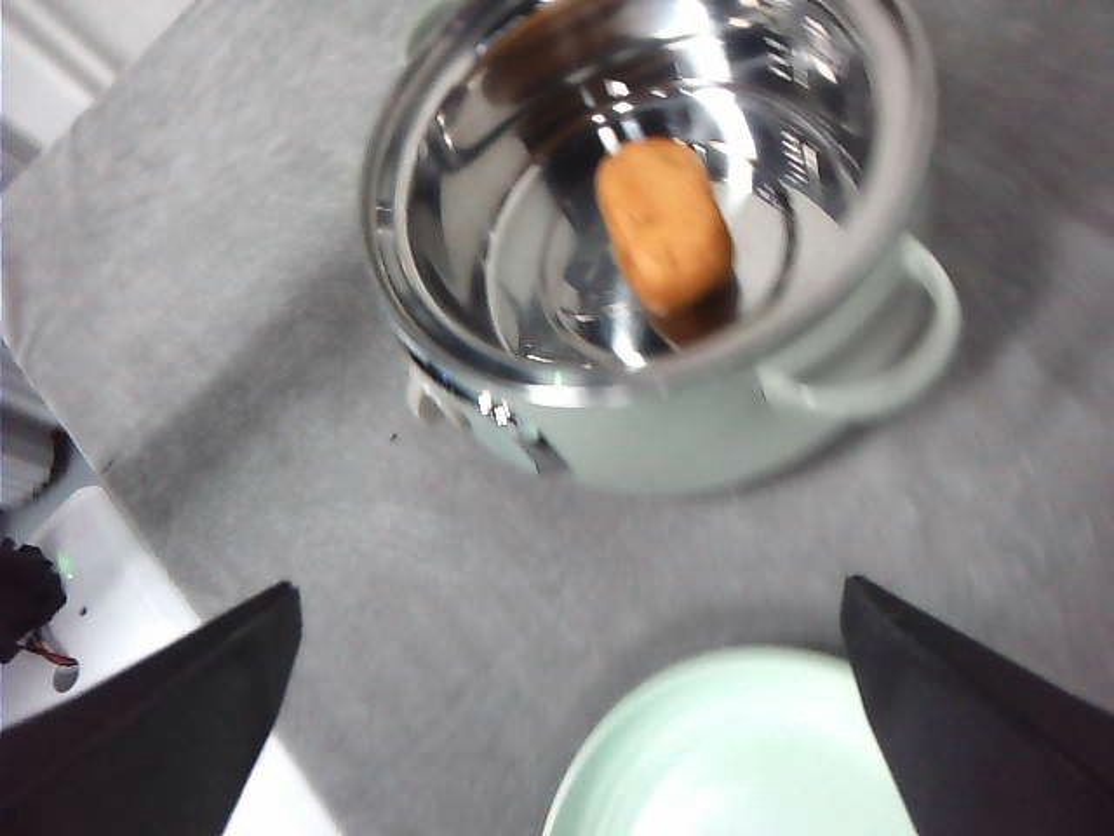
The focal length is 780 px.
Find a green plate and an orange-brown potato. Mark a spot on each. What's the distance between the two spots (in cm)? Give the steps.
Green plate: at (744, 741), depth ≈ 33.8 cm
Orange-brown potato: at (671, 239), depth ≈ 33.8 cm
Gap in the image plane ≈ 21.7 cm
Depth gap = 33.8 − 33.8 = 0.0 cm
Straight-line distance = √(gap in the image plane² + depth gap²) = √(21.7² + 0.0²) = 21.7 cm
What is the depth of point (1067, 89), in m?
0.415
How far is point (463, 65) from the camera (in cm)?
36.6
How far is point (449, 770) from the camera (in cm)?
38.2
